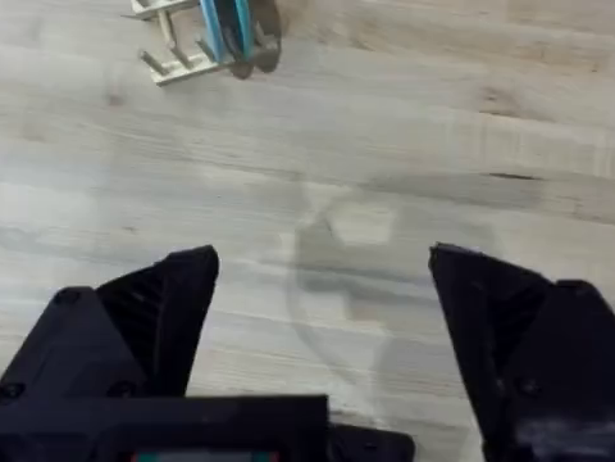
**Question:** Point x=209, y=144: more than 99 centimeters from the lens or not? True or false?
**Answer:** false

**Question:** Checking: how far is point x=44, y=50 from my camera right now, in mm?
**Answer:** 477

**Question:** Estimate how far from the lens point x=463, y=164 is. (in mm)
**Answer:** 464

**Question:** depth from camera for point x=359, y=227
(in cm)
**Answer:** 47.3

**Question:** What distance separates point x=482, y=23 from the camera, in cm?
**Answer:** 45.4

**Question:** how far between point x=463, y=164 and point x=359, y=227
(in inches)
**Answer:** 4.8

